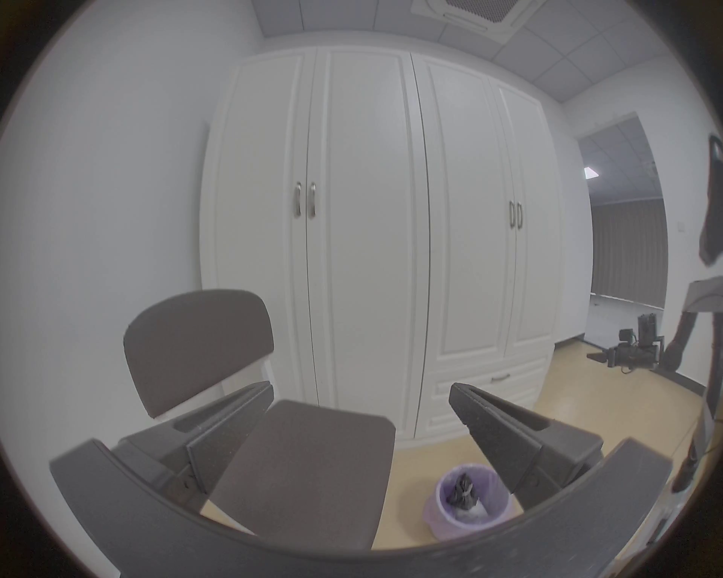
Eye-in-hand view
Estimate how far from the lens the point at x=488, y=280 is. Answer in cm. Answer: 66.0 cm
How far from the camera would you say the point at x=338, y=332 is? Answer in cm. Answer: 63.7 cm
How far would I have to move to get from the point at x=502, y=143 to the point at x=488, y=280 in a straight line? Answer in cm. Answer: 59.3 cm
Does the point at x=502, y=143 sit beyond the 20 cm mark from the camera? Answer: yes
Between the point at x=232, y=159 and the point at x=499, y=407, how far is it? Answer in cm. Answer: 84.2 cm
